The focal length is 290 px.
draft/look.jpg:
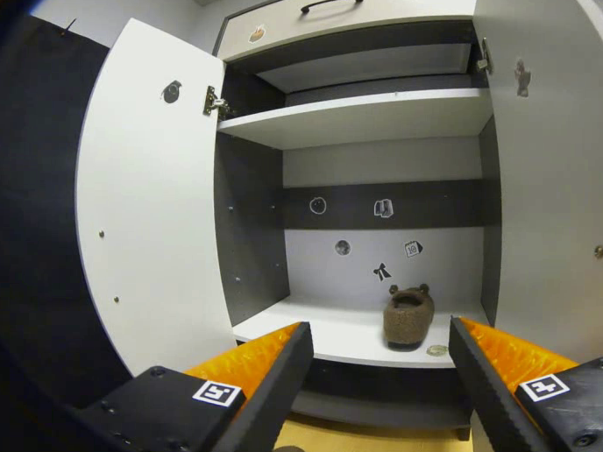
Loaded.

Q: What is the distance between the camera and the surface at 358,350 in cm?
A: It's about 42.9 centimetres away.
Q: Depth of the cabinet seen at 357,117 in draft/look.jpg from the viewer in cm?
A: Roughly 44.6 centimetres from the viewpoint.
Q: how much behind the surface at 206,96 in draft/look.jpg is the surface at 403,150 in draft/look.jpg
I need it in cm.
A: The surface at 403,150 in draft/look.jpg is farther by 15.7 centimetres.
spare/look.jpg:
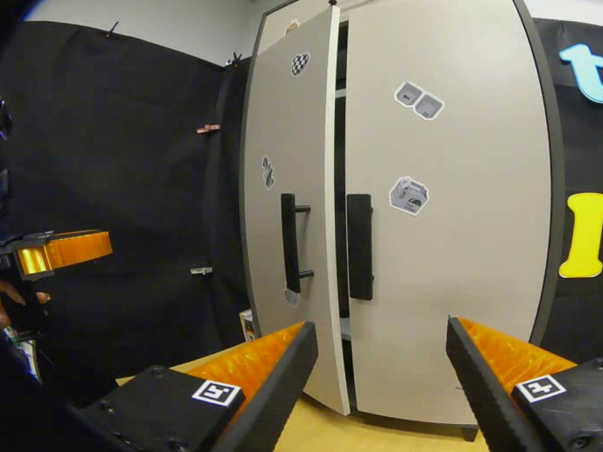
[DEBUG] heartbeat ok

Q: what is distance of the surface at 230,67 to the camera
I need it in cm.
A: 110.3 centimetres, roughly.
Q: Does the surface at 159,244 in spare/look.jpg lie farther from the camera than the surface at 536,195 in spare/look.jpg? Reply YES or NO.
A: YES
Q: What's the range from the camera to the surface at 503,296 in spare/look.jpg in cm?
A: Approximately 25.4 centimetres.
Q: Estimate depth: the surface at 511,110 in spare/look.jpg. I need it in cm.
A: It's roughly 21.6 centimetres from the lens.
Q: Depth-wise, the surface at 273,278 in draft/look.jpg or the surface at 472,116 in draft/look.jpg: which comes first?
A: Going with the surface at 472,116 in draft/look.jpg.
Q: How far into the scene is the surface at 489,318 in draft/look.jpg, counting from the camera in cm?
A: Roughly 42.2 centimetres.
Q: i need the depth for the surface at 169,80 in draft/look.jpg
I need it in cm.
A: It's 36.3 centimetres away.
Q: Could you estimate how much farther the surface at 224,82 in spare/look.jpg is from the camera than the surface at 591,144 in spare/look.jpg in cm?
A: 67.4 centimetres more distance.
